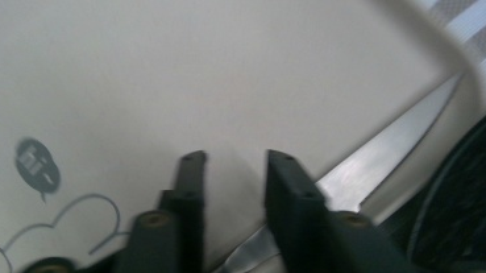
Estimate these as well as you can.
Question: Does the dark speech bubble at (37,168) surpass 40 mm in width?
Answer: No

